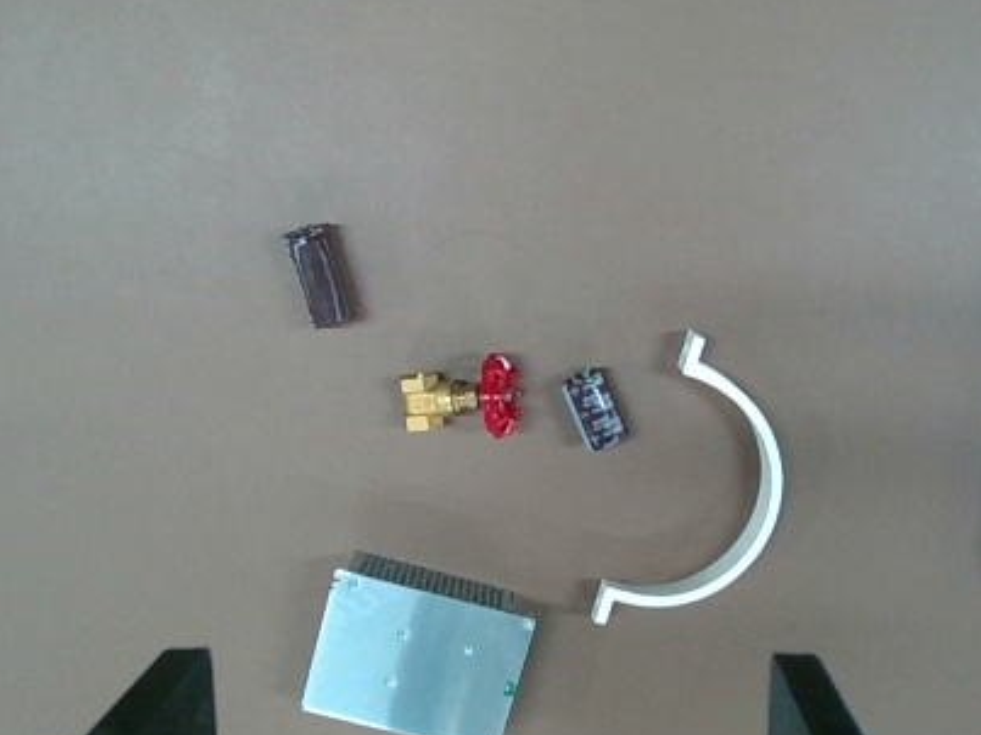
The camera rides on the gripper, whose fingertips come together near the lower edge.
> How much does the wrist need to advance for the fingertips to be even with the red valve in millimetres?
410
> Lateral offset direction of the dark cylindrical capacitor at (x=312, y=247) relative to the TCP: left or right?
left
> please estimate depth for the dark cylindrical capacitor at (x=312, y=247)
[millimetres]
574
